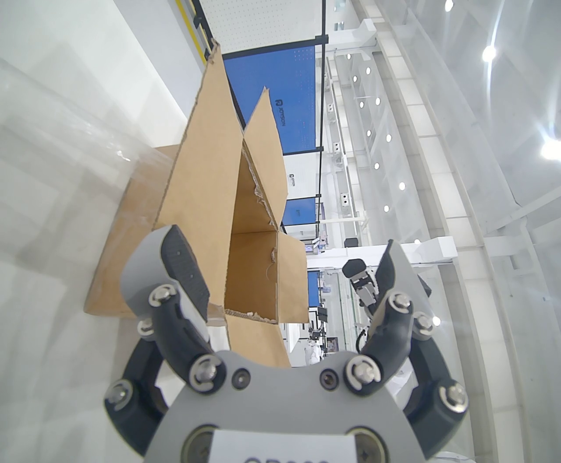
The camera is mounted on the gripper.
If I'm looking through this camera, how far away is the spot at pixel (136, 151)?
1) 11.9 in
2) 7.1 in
1)
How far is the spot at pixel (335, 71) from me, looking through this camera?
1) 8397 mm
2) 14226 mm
1)
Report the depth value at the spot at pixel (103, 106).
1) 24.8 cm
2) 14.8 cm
1)
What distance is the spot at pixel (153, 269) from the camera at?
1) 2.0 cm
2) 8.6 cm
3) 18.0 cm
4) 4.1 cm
2)
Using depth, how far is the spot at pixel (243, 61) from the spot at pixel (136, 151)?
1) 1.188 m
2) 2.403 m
2)
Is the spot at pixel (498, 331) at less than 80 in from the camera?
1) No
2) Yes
1)
